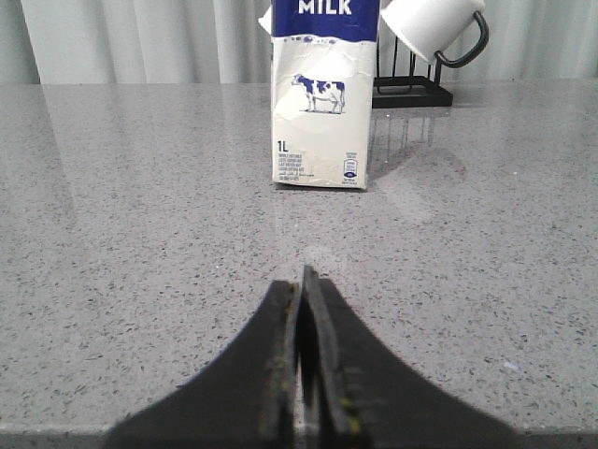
distance camera the point at (187,288)
Measure in cm.
Answer: 25.0 centimeters
In this picture, how far from the camera is the point at (218,395)? Measure in cm.
Answer: 6.5 centimeters
What distance separates the point at (161,365) from the camera? Measure in cm.
Answer: 20.0 centimeters
Not the pixel distance, the real one: how far is the point at (187,288) from the point at (451,144)? Measure in cm.
Answer: 31.5 centimeters
Depth to the point at (213,381), please. Measure in cm.
Answer: 7.0 centimeters
The point at (213,381) to the point at (161,365), how far? Measure in cm.
Answer: 14.5 centimeters
Is the point at (64,332) at a shallower depth than the point at (210,74)? Reply YES or NO.
Answer: YES
